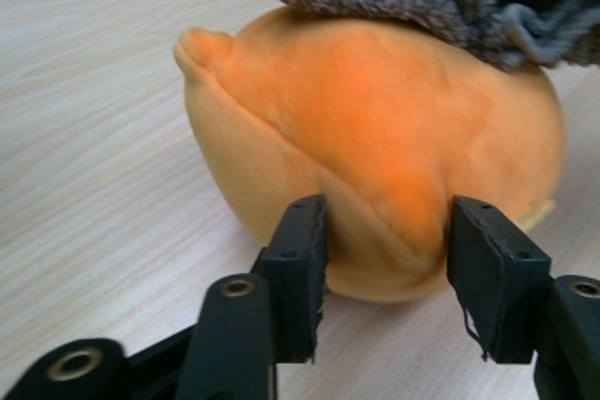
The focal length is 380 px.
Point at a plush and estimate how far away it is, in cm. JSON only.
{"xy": [380, 157], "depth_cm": 10.9}
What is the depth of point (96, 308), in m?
0.149
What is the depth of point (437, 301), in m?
0.167
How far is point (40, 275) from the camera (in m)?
0.154
